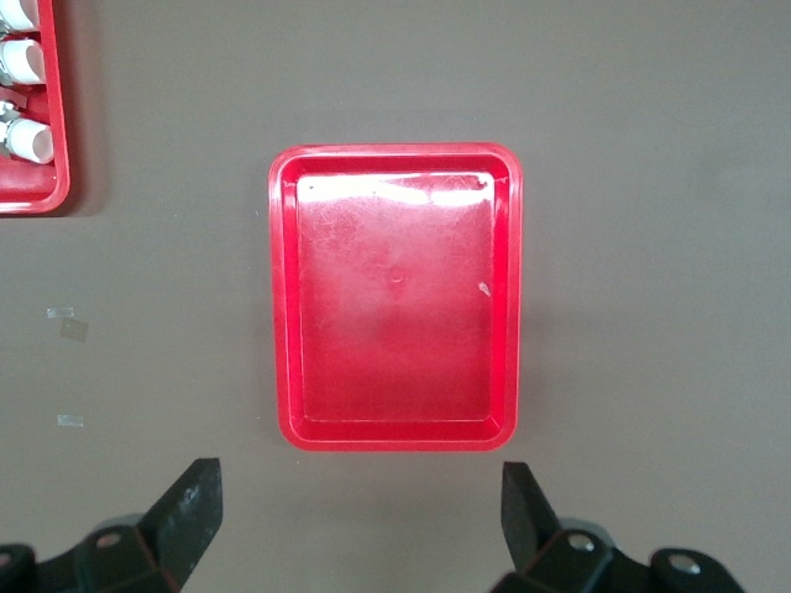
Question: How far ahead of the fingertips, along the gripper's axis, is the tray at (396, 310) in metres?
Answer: 0.384

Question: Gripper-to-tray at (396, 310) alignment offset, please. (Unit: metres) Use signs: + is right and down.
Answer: (+0.012, -0.001)

